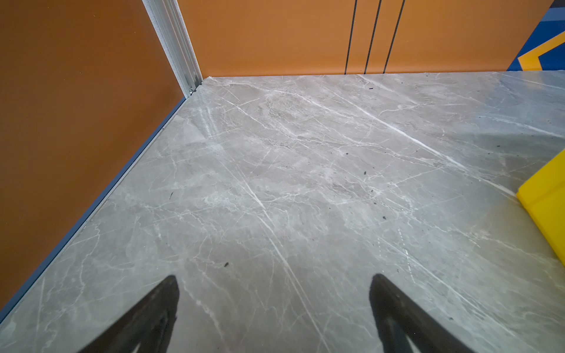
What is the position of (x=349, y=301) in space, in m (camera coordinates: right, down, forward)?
(0.053, 0.089, 0.147)

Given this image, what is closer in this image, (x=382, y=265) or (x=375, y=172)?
(x=382, y=265)

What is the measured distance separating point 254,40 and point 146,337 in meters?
0.448

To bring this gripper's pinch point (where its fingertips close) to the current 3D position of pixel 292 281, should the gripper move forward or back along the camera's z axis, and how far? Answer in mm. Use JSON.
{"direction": "forward", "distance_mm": 65}

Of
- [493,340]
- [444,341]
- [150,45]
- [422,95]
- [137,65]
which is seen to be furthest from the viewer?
[150,45]

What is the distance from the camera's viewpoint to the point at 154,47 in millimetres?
379

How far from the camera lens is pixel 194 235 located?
0.635ft

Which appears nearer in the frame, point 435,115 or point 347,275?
point 347,275

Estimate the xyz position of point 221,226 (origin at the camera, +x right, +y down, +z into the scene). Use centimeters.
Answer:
(-5.6, 4.9, 19.7)

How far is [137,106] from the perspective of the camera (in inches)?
13.78

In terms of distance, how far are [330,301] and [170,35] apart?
19.48 inches

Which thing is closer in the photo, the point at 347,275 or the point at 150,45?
the point at 347,275

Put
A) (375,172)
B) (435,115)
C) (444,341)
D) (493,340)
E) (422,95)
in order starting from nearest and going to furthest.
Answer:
1. (444,341)
2. (493,340)
3. (375,172)
4. (435,115)
5. (422,95)

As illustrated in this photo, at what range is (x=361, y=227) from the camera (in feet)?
0.596

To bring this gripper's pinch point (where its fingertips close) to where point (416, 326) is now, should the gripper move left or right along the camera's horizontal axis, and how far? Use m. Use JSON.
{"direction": "right", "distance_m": 0.047}

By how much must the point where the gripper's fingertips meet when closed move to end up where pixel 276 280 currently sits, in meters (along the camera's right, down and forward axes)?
(0.000, 0.030, 0.067)

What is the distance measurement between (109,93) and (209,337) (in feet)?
1.137

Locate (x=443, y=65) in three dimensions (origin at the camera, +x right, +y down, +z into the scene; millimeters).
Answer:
(311, -189, 372)

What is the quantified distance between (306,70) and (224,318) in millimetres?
421

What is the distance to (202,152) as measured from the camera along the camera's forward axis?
272 mm

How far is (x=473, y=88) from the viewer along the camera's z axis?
0.304m

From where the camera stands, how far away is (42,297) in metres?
0.171

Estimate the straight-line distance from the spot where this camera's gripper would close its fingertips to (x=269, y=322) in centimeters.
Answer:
7.1

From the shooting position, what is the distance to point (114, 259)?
0.187 meters

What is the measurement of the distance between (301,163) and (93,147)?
0.299 metres

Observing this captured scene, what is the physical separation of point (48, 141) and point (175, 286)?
286 millimetres

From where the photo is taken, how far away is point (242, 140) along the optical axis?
280 millimetres
